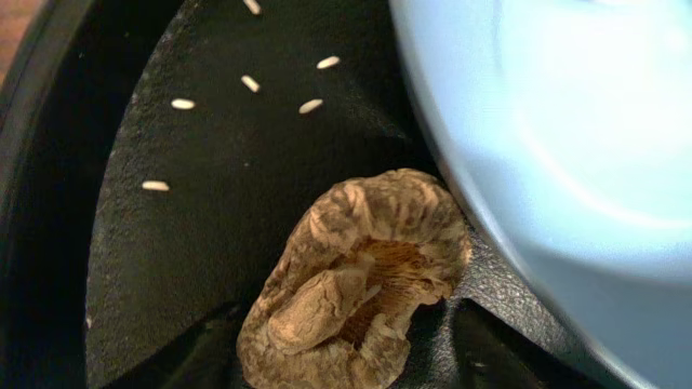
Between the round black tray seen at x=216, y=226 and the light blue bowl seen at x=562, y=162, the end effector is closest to the round black tray.
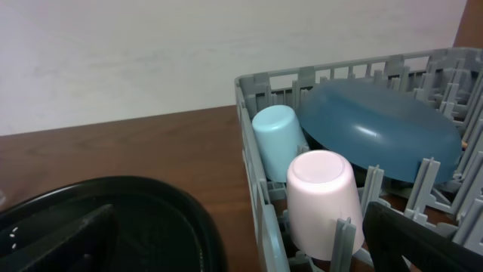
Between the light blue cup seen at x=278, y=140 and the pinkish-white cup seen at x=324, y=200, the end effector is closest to the pinkish-white cup.
